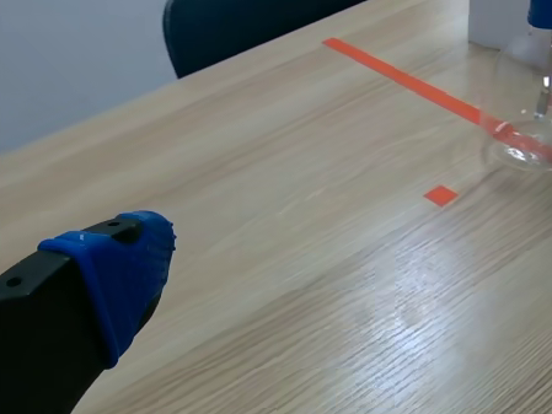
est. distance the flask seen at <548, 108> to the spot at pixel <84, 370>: 35cm
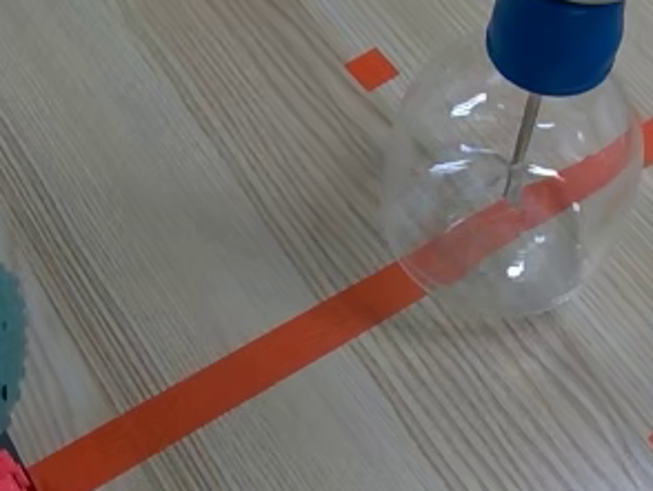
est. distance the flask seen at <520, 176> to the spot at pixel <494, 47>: 4cm
